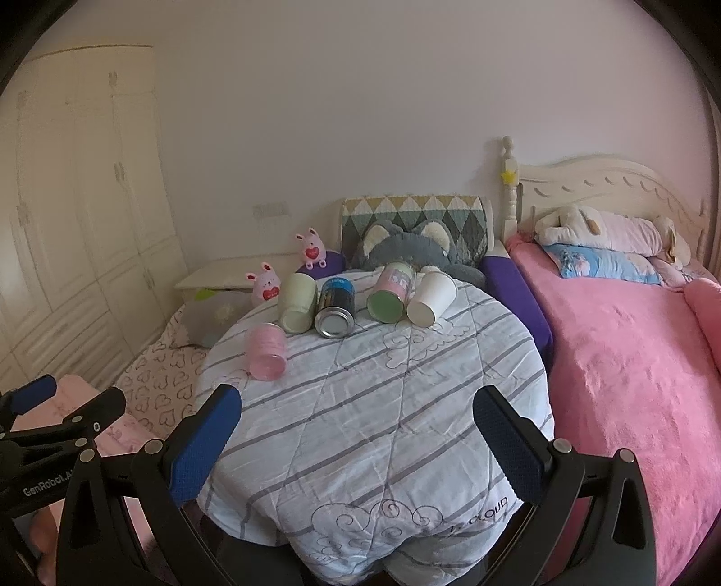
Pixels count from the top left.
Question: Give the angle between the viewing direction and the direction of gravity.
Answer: Approx. 62°

